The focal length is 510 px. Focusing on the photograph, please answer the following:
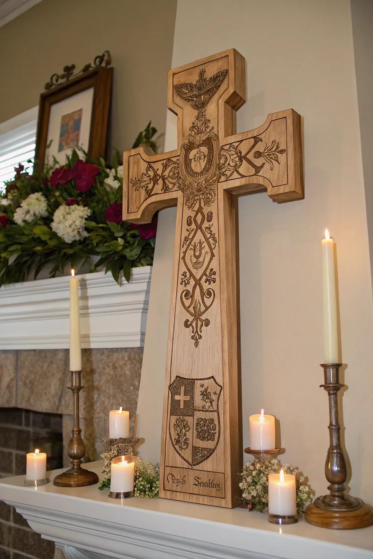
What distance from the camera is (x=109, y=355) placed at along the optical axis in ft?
5.54

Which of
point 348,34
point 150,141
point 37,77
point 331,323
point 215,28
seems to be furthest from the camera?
point 37,77

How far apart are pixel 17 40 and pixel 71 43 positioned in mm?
446

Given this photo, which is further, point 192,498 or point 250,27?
point 250,27

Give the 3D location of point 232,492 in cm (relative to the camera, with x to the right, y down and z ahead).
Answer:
(9, 44, 105)

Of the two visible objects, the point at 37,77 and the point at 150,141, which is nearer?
the point at 150,141

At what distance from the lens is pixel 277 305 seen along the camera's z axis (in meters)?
1.16

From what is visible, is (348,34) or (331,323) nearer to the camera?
(331,323)

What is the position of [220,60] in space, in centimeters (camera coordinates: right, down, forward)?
(8, -54, 125)

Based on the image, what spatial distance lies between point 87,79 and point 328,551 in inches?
75.5

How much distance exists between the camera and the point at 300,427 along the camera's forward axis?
1.09 m

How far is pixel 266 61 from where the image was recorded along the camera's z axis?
1270 mm

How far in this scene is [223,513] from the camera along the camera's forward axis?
1.01 meters

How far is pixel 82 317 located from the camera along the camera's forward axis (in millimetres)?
1732

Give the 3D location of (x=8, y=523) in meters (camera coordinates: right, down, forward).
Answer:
(-0.77, 1.06, 2.22)

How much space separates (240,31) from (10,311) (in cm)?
130

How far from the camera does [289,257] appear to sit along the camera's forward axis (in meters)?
1.15

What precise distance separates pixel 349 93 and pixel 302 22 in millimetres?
243

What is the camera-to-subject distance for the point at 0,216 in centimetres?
203

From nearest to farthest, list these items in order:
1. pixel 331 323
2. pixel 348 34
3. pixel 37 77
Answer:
pixel 331 323, pixel 348 34, pixel 37 77

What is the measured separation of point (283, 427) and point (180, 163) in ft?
2.22

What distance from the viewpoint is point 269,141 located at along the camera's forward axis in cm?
115

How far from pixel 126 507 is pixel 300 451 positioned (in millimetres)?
385
